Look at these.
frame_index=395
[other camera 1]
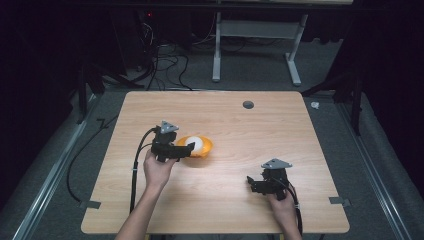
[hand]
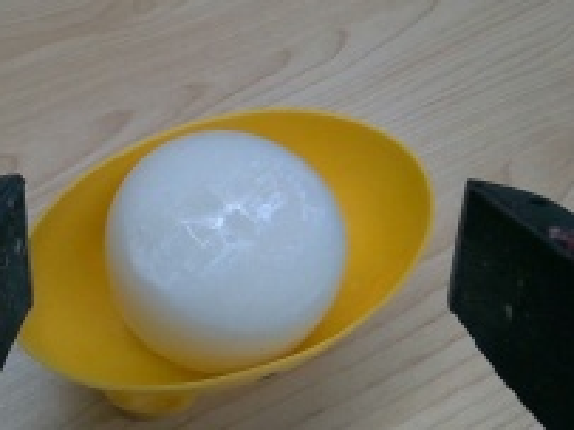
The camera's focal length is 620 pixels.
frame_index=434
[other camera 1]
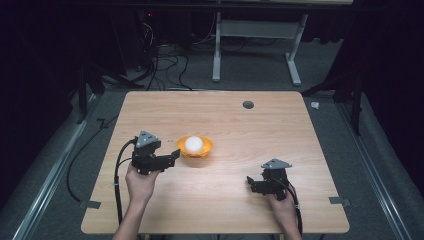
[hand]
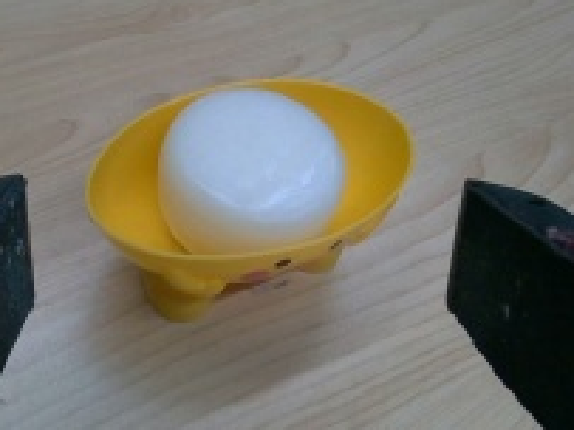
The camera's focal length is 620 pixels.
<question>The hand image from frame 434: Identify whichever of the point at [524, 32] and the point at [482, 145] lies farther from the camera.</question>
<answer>That would be the point at [524, 32].</answer>
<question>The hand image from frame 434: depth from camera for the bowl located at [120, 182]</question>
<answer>Close to 21.6 cm.</answer>
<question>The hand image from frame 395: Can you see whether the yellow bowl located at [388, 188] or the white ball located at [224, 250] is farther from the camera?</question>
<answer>the yellow bowl</answer>
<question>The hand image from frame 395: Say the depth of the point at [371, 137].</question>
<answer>The point at [371, 137] sits about 20.0 cm away.</answer>
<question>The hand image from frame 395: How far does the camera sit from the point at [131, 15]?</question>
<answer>27.9 cm or so.</answer>
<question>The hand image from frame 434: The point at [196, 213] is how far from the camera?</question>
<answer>About 20.3 cm.</answer>
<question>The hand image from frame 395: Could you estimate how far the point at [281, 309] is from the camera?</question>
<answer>About 15.5 cm.</answer>
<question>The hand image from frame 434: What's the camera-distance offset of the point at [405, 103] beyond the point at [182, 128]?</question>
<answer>That's about 13.3 cm.</answer>
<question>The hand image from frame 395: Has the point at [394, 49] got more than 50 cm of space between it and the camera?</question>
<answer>no</answer>
